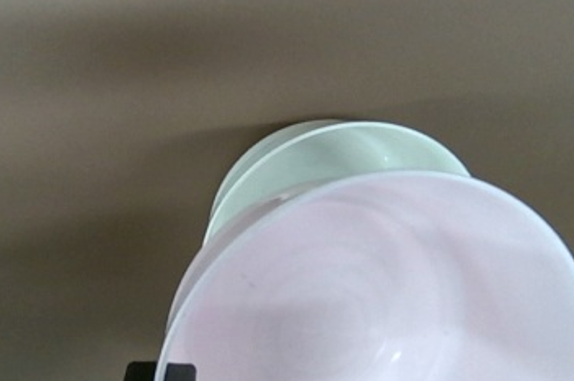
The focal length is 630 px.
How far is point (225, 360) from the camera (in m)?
0.21
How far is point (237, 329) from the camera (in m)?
0.21
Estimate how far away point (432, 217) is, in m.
0.19
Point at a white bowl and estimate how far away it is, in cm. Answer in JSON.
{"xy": [326, 160], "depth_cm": 27.0}
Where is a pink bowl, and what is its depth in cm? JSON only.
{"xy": [390, 350], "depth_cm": 21.2}
